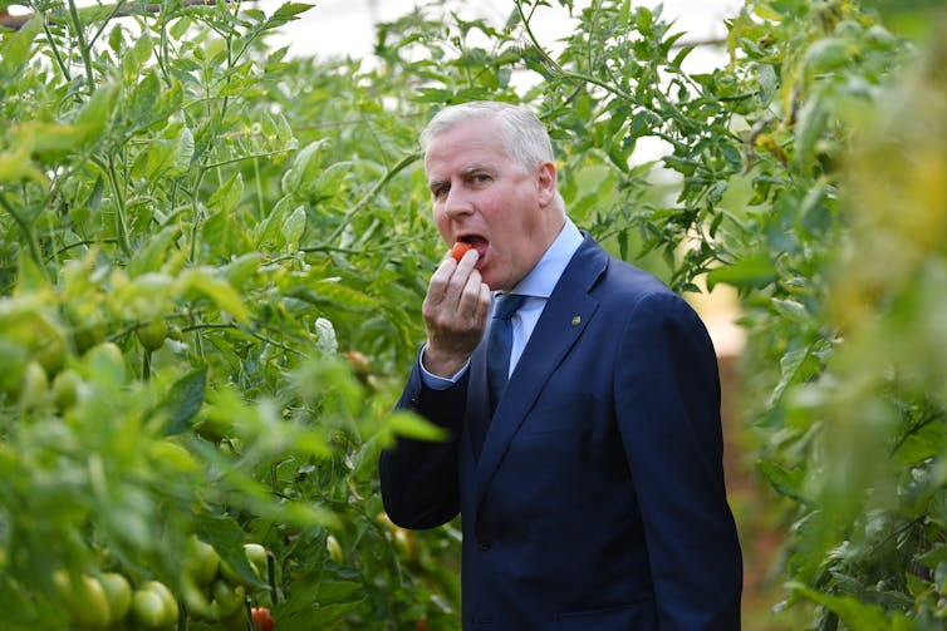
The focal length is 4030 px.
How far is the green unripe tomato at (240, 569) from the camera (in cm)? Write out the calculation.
Edge pixels: (219, 553), (265, 553)
Real size ≈ 5.2 cm
Size in pixels = 265 − 219 = 46 px
Depth = focal length × real size / size in pixels = 4030 × 5.2 / 46 = 455.6 cm
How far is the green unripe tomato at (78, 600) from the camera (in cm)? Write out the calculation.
Edge pixels: (64, 570), (99, 630)
Real size ≈ 7.2 cm
Size in pixels = √((99 − 64)² + (630 − 570)²) = 69 px
Depth = focal length × real size / size in pixels = 4030 × 7.2 / 69 = 420.5 cm
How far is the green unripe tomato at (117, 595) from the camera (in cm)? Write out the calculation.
Edge pixels: (107, 572), (122, 621)
Real size ≈ 5.3 cm
Size in pixels = √((122 − 107)² + (621 − 572)²) = 51 px
Depth = focal length × real size / size in pixels = 4030 × 5.3 / 51 = 418.8 cm
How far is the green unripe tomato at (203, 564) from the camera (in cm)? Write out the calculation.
Edge pixels: (200, 539), (200, 587)
Real size ≈ 5.1 cm
Size in pixels = 587 − 539 = 48 px
Depth = focal length × real size / size in pixels = 4030 × 5.1 / 48 = 428.2 cm
